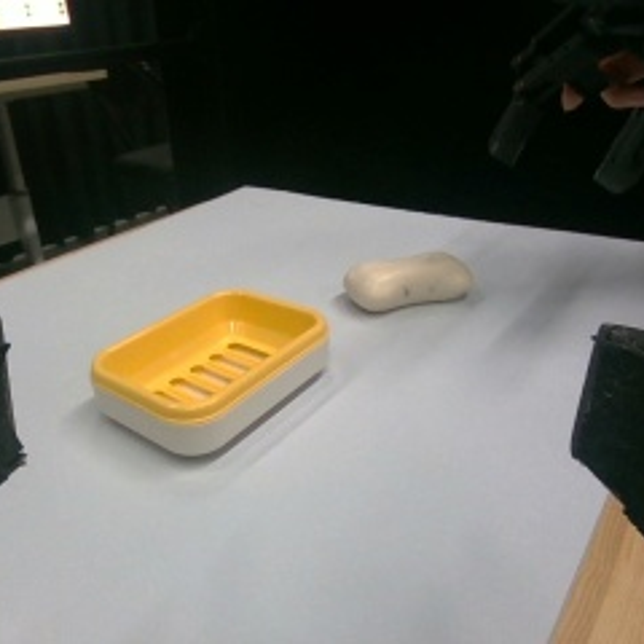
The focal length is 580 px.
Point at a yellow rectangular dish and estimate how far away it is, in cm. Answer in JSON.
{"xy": [197, 374], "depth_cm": 35.9}
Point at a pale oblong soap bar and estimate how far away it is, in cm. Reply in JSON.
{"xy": [422, 277], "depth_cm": 42.8}
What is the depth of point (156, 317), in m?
0.460
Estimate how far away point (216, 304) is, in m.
0.396
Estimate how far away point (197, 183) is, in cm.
149.0
